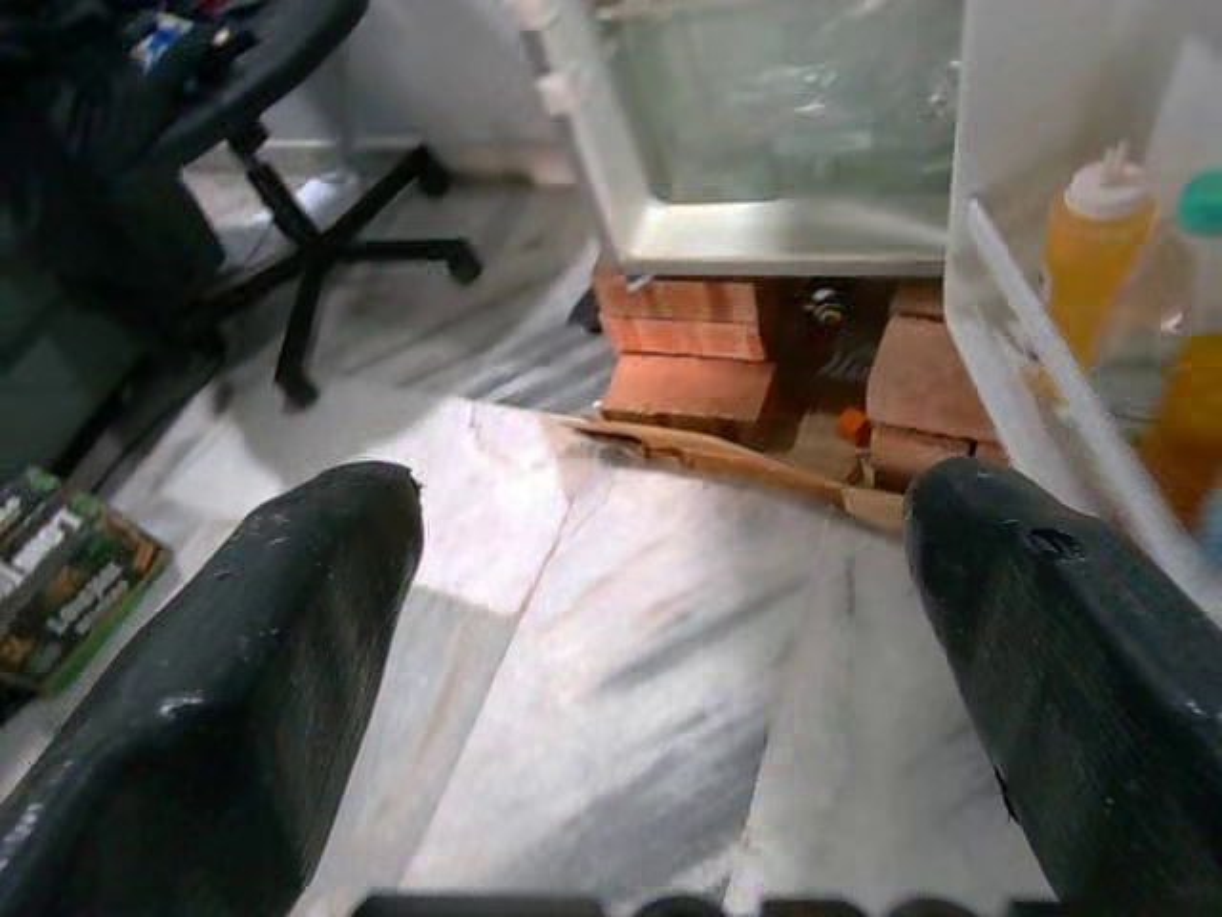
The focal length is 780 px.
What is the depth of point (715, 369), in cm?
95.0
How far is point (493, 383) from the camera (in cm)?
114.9
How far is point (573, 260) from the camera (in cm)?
125.1
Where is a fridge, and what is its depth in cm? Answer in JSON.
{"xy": [757, 138], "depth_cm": 78.1}
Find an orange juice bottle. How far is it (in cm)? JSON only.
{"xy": [1100, 220], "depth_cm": 45.0}
